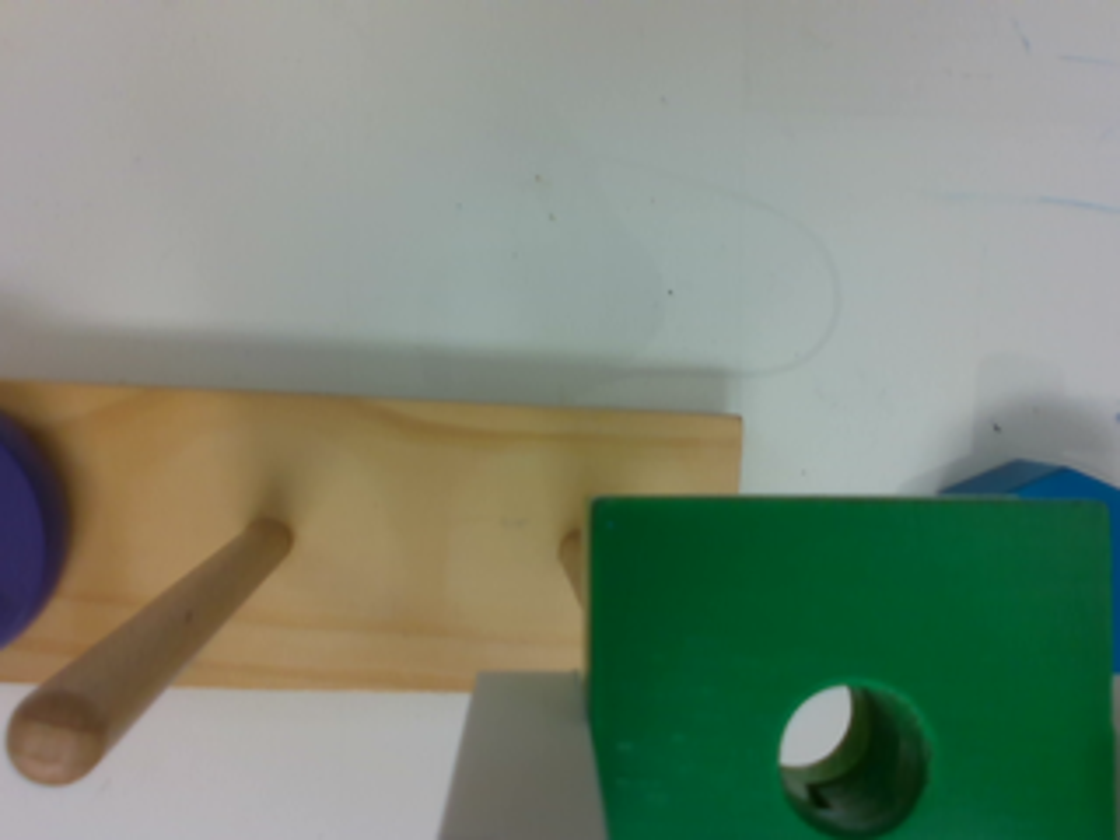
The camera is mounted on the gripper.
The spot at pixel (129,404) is 1.9 cm above the work surface.
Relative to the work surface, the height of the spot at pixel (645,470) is 1.9 cm.
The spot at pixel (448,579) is 1.9 cm above the work surface.
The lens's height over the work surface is 33.5 cm.
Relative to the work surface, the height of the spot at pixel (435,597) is 1.8 cm.
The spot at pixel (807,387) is 0.0 cm above the work surface.
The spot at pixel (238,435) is 1.9 cm above the work surface.
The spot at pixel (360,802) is 0.0 cm above the work surface.
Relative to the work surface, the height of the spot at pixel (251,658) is 1.8 cm.
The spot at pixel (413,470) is 1.9 cm above the work surface.
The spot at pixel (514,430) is 2.0 cm above the work surface.
